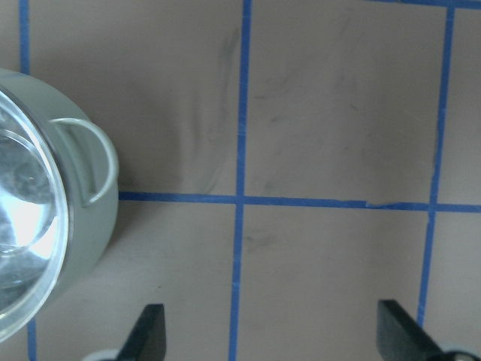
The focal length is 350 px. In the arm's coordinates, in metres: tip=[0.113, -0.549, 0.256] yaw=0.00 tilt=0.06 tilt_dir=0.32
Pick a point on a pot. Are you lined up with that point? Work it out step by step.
Pot: pixel (58, 163)
Where the gripper would land: (241, 213)
Offset right in the picture ≈ -0.144 m
Offset up in the picture ≈ 0.066 m
Picture right, in the arm's axes = (cos(yaw), sin(yaw)) = (cos(0.00), sin(0.00)) = (1.000, 0.000)
Picture up, in the arm's axes = (-sin(yaw), cos(yaw)) = (0.000, 1.000)
Move = offset right × picture right + offset up × picture up = -0.144 × (1.000, 0.000) + 0.066 × (0.000, 1.000) = (-0.144, 0.066) m
Goal = tip + move = (0.113, -0.549) + (-0.144, 0.066) = (-0.031, -0.483) m
Length of the move = √((-0.144)² + 0.066²) = 0.158 m
Lined up (within 0.02 m)? 0.158 ≥ 0.02, so no
